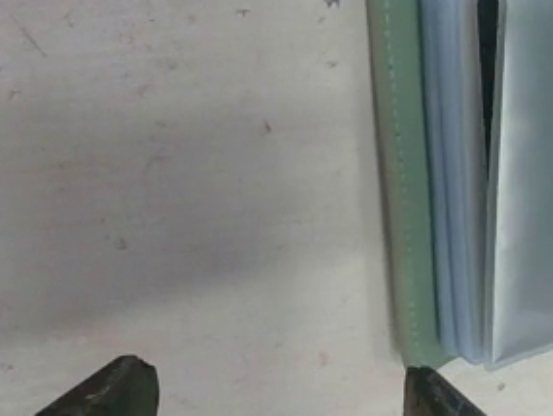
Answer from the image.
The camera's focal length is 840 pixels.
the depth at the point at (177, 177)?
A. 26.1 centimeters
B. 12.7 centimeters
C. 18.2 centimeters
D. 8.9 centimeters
C.
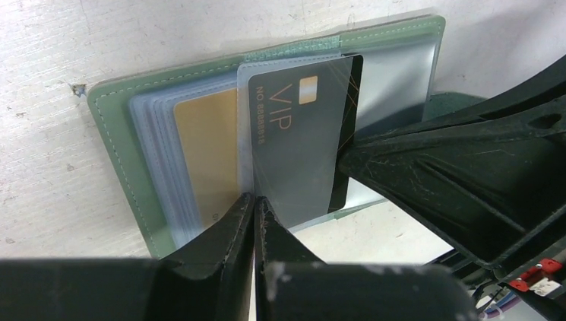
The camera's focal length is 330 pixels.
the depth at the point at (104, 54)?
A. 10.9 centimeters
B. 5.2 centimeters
A.
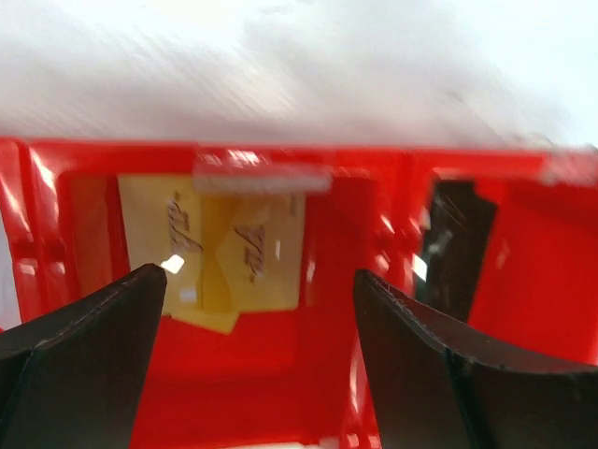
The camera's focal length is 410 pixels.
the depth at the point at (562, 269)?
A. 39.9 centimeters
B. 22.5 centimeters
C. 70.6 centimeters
B.
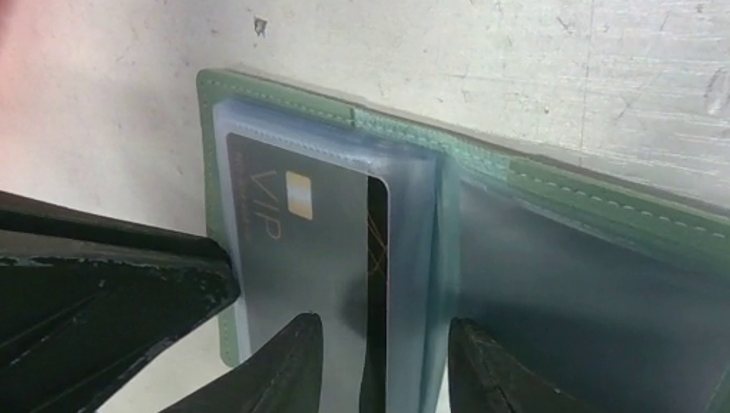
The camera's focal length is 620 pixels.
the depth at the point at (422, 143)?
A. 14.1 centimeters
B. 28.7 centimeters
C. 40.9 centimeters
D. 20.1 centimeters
A.
